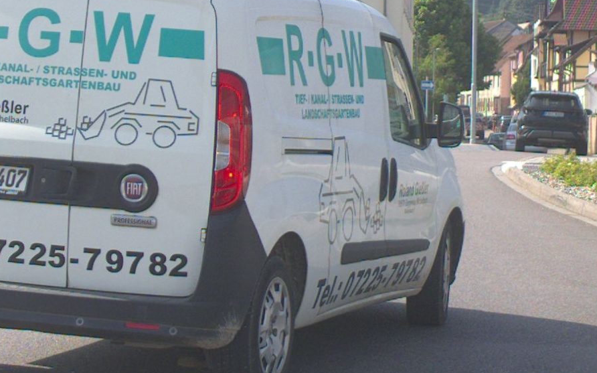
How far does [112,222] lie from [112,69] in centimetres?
60

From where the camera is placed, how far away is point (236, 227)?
9018 mm

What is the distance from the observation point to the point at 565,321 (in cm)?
1340

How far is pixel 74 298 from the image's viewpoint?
9158 mm

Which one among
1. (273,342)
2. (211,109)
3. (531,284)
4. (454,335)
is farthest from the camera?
(531,284)

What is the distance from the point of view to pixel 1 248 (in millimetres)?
9223

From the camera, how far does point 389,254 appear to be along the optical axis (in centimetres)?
1097

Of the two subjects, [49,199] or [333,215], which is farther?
[333,215]

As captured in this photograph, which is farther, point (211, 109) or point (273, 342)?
point (273, 342)

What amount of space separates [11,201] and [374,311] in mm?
2616

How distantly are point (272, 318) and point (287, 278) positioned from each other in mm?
328

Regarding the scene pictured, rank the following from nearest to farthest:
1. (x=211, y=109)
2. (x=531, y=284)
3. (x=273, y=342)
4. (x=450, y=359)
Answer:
(x=211, y=109)
(x=273, y=342)
(x=450, y=359)
(x=531, y=284)

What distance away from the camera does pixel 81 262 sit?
9137mm

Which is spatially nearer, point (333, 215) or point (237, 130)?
point (237, 130)

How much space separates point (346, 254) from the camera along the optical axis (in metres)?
10.4

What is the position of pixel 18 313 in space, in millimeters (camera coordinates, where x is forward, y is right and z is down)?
(9111, -1115, 500)

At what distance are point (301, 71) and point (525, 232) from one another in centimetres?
1066

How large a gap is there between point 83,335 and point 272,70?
135 cm

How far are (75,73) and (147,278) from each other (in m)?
0.86

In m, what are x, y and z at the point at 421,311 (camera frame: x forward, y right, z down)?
(12.26, 0.66, 0.66)

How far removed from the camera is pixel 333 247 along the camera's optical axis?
10.2m

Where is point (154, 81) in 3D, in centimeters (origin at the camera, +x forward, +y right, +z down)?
(903, -57, -41)

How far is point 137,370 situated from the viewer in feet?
29.7
